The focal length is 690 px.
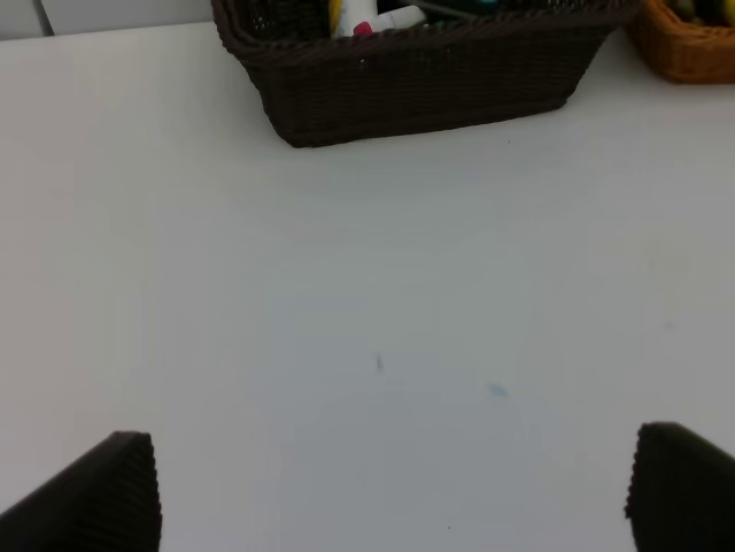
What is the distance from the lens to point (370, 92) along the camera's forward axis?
0.502 meters

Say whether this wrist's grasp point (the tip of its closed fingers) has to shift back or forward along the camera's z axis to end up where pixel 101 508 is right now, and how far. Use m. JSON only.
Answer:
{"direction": "back", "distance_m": 0.022}

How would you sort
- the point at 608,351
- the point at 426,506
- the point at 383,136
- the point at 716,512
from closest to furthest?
1. the point at 716,512
2. the point at 426,506
3. the point at 608,351
4. the point at 383,136

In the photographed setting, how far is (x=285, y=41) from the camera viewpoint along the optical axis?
45.2 cm

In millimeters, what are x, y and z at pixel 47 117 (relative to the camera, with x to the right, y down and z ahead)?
(-256, -127, 552)

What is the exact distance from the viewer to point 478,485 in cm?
38.4

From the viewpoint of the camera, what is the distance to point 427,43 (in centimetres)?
46.8

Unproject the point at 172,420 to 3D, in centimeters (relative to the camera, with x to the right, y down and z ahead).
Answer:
(-11.5, 8.0, 40.2)

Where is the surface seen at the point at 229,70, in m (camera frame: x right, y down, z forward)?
(-0.123, -0.178, 0.595)

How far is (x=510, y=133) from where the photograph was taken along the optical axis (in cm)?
56.0

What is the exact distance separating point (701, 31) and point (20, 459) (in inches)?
22.03

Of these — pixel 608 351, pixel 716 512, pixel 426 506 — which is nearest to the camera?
pixel 716 512

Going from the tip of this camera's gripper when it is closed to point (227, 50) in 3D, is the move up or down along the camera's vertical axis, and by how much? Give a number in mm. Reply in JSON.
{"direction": "up", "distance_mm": 179}

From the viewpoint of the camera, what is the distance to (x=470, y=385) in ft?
1.383

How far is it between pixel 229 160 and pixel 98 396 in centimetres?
20.6

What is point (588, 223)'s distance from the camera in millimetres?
504

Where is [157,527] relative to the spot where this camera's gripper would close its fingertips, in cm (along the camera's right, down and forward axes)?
(-4.2, 1.4, 0.1)

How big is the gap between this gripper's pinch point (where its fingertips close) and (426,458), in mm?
279

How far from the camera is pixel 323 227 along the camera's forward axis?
19.47 inches

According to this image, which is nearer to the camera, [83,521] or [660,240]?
[83,521]

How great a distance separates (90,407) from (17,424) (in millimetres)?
39

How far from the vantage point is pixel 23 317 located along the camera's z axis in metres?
0.440

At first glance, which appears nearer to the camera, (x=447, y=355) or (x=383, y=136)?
(x=447, y=355)

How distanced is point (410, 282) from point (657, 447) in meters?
0.357

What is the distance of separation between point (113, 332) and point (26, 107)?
0.783 ft

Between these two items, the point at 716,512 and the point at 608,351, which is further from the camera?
the point at 608,351

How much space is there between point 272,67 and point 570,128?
0.826 feet
